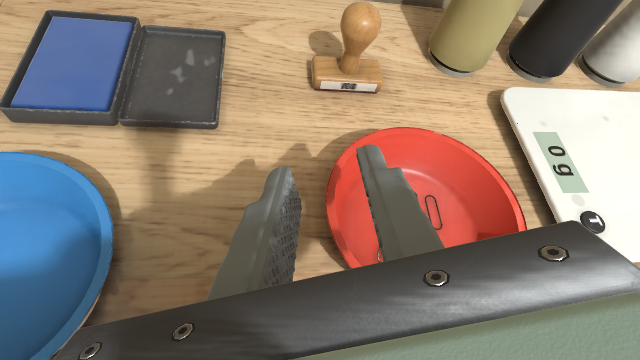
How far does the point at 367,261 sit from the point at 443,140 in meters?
0.105

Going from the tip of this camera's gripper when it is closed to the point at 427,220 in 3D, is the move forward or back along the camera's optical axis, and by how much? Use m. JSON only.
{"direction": "back", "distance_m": 0.082}

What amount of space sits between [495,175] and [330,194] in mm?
121

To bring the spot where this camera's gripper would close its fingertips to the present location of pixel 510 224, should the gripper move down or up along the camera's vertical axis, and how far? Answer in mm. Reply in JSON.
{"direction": "down", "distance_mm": 31}

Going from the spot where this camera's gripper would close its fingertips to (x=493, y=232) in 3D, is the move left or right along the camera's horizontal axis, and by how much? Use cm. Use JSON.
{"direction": "right", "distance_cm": 11.7}

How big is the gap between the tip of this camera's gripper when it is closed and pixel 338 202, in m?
0.059

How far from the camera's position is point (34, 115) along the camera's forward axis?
0.251m

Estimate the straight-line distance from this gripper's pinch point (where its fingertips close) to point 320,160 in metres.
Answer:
0.096

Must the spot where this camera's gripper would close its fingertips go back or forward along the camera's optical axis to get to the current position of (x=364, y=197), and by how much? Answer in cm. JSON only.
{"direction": "forward", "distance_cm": 8.0}

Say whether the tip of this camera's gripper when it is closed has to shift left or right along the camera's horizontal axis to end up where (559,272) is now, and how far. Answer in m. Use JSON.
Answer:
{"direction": "right", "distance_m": 0.036}

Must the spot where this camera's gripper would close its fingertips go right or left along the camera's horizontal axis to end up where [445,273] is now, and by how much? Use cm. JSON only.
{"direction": "right", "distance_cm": 1.9}

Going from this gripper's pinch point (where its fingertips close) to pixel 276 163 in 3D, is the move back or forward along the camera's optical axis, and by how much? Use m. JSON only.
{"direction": "forward", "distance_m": 0.088}

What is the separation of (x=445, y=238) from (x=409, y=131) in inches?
3.21

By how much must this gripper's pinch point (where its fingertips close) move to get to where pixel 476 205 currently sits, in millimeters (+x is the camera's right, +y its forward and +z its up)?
(112, 81, -20)

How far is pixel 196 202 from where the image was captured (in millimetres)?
247

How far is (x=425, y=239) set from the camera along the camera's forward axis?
0.312 ft

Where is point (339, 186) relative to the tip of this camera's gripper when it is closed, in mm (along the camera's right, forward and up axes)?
(9, 55, -6)

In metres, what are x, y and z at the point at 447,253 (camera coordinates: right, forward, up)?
(0.025, 0.071, -0.015)

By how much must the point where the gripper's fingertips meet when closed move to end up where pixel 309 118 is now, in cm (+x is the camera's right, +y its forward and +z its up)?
(-1.3, 11.6, 5.0)

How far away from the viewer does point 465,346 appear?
51 mm
